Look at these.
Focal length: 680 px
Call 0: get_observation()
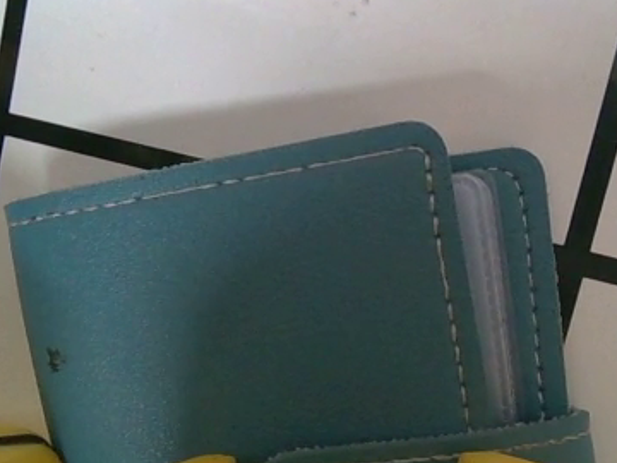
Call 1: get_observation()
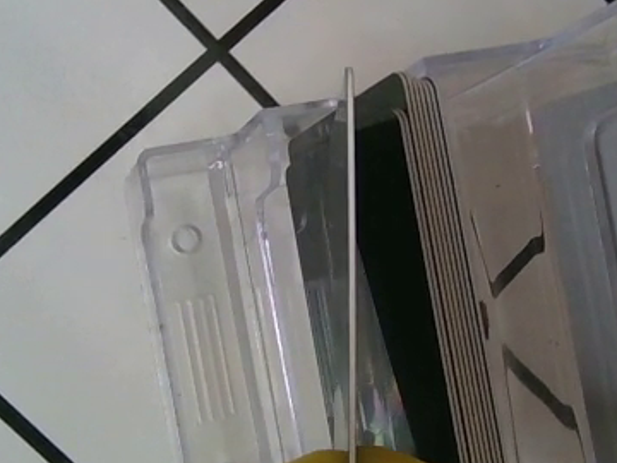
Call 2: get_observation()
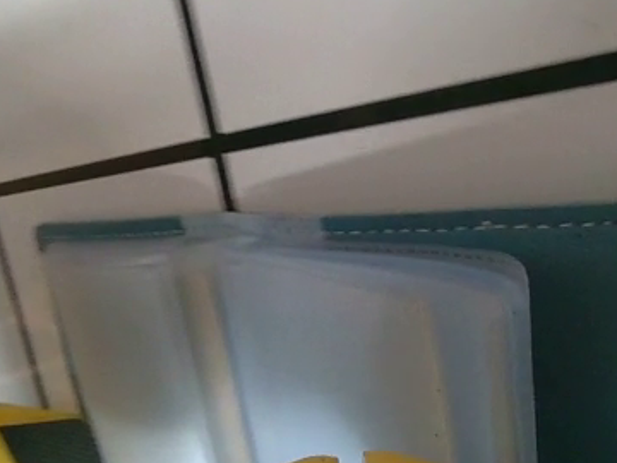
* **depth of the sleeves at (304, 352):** 13 centimetres
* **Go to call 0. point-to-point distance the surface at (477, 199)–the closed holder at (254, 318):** 4 centimetres
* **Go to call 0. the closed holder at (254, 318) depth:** 9 centimetres
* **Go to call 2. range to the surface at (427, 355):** 11 centimetres
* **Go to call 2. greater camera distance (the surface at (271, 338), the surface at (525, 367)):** the surface at (271, 338)
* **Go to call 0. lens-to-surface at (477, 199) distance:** 9 centimetres
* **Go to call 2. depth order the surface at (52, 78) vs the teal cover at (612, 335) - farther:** the surface at (52, 78)
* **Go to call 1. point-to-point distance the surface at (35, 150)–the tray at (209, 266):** 5 centimetres
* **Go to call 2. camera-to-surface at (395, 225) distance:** 11 centimetres
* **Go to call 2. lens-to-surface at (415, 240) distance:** 11 centimetres
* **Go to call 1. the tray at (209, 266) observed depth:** 17 centimetres
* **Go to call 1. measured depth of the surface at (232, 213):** 17 centimetres
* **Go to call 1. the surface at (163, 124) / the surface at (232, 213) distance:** 3 centimetres
